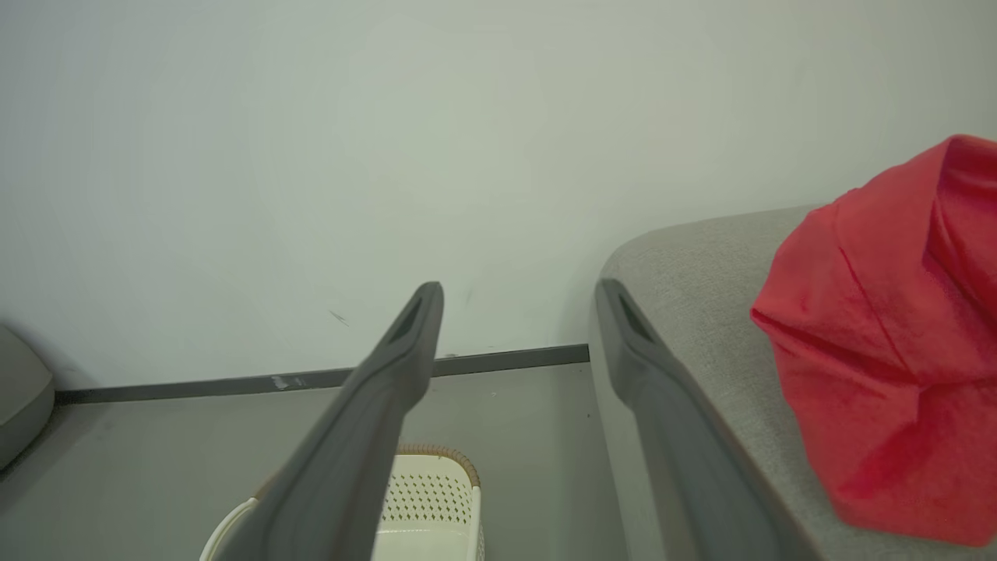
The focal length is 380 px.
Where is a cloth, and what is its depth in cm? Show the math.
Pixel: (874, 310)
Endpoints: (874, 178), (874, 528)
Size in the image = 528 - 178 = 350 px
True size ≈ 16.3 cm
Distance from the camera = focal length * true size / size in the image = 380 * 16.3 / 350 = 17.7 cm
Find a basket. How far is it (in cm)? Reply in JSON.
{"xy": [431, 528], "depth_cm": 52.2}
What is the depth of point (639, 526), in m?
0.29
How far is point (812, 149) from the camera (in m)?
0.51
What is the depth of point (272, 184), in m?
0.57
